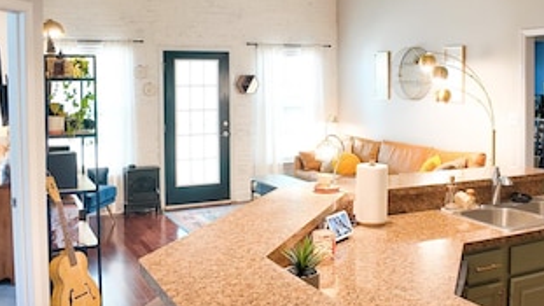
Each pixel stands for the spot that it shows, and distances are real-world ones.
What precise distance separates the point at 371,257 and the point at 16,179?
2.18 m

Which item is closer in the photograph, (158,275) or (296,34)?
(158,275)

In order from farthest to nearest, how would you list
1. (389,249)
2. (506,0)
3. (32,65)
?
(506,0), (32,65), (389,249)

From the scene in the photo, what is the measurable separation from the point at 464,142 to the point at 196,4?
3.72m

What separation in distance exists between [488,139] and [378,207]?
3482mm

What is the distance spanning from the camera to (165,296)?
4.42 feet

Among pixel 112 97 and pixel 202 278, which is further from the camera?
pixel 112 97

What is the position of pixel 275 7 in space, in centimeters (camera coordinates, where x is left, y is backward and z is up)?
(-5, -756, 201)

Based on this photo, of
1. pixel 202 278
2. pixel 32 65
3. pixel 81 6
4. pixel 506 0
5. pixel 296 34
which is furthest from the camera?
pixel 296 34

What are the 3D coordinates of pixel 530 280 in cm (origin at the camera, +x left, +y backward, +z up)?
(-120, -266, -58)

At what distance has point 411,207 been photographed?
10.0 feet

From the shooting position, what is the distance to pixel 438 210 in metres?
3.09

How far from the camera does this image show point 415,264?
87.0 inches

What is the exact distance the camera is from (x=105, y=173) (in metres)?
6.82

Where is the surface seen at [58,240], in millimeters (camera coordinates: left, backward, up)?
(1424, -3800, -573)

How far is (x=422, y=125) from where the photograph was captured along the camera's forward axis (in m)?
6.63

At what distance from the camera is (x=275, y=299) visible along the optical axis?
128 centimetres

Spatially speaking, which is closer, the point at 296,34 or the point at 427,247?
the point at 427,247

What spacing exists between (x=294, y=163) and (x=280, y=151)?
10.2 inches

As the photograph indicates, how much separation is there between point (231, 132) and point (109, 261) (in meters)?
2.78

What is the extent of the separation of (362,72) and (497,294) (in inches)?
210

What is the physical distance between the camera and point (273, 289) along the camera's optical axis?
4.45ft

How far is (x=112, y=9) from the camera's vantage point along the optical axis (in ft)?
22.0
